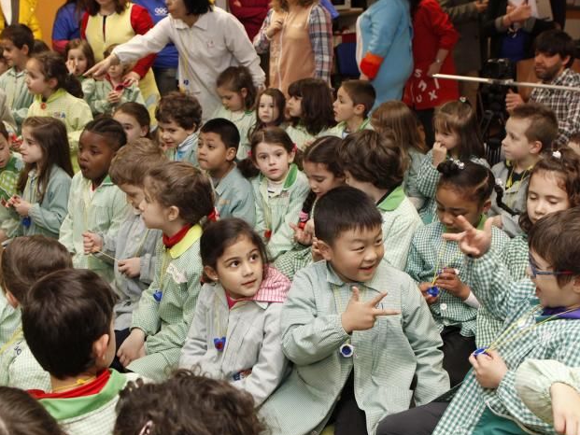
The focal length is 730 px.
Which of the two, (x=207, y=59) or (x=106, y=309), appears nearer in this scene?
(x=106, y=309)

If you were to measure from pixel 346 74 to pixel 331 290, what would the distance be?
19.5 feet

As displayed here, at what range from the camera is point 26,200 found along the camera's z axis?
3336mm

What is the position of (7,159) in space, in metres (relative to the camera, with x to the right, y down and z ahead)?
(-1.37, -0.28, 3.47)

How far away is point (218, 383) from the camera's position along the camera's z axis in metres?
1.33

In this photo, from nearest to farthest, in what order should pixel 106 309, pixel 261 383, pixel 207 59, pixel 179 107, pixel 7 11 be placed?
pixel 106 309 → pixel 261 383 → pixel 179 107 → pixel 207 59 → pixel 7 11

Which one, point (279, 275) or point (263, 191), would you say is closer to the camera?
point (279, 275)

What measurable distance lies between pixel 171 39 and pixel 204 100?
0.42 m

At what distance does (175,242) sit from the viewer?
245 cm

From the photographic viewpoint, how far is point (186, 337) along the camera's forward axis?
2364mm

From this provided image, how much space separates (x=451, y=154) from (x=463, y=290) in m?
1.19

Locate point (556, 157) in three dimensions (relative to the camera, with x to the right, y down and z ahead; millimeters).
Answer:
(863, -197, 2473)

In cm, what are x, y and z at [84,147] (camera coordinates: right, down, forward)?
(-88, -30, 307)

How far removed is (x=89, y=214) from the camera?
303 centimetres

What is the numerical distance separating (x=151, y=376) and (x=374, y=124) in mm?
1562

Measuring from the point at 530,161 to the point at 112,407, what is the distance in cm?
219

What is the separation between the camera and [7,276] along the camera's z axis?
6.87ft

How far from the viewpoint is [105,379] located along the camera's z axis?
1586 mm

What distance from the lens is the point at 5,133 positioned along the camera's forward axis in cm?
348

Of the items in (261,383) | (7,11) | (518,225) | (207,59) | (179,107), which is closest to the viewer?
(261,383)

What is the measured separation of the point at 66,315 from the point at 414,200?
75.3 inches

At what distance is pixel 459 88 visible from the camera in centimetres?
606

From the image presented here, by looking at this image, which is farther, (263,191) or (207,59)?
(207,59)
